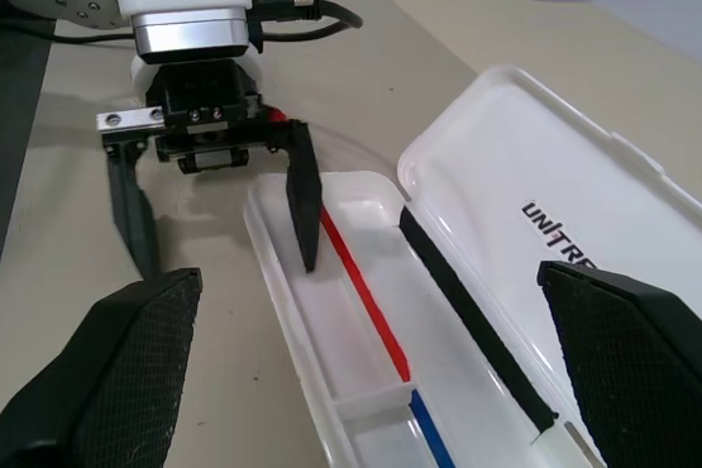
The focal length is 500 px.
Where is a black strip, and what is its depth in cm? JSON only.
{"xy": [444, 275], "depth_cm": 25.6}
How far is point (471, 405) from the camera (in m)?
0.209
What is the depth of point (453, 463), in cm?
18.2
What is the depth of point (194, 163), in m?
0.256
